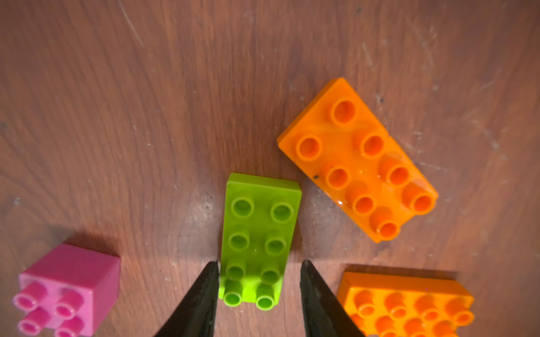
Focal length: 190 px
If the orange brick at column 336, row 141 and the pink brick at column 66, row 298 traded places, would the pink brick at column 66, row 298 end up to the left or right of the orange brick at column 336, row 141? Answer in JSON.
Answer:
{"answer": "right"}
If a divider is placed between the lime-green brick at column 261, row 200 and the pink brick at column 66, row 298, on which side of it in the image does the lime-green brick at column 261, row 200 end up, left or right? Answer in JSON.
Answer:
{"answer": "right"}
